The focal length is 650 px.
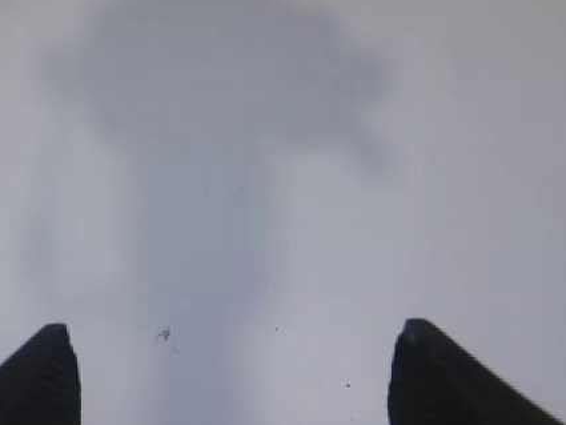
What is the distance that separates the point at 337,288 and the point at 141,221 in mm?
104

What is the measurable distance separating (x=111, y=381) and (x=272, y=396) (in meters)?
0.08

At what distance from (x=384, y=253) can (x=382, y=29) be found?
109 mm

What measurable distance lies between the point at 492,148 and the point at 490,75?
3.5cm

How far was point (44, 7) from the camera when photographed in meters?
0.32

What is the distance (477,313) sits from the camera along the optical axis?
325 millimetres

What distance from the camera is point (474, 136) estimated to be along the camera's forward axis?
32.3 centimetres

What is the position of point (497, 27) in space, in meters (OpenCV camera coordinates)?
(0.102, -0.089, 0.322)

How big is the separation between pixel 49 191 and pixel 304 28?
152mm

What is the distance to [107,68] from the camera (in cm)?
32.4

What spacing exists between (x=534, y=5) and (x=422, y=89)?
0.06m

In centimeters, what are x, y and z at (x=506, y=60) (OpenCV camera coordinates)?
(10.6, -7.3, 32.2)

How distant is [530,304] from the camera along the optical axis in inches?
12.80

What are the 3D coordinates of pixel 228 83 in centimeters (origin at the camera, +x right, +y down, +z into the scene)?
(-2.7, -6.4, 32.4)

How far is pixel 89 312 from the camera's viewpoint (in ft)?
1.08

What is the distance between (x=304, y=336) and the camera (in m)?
0.33

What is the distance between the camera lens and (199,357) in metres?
0.33

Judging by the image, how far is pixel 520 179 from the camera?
0.32m
